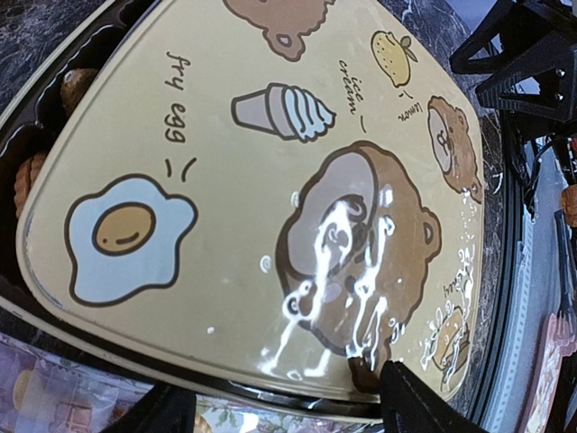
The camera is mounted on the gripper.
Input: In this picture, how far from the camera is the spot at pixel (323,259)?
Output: 95 millimetres
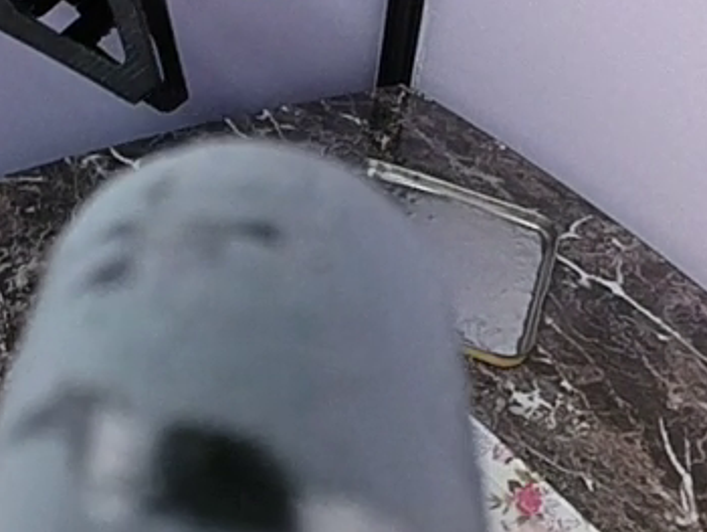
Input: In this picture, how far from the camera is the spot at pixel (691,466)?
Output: 387 millimetres
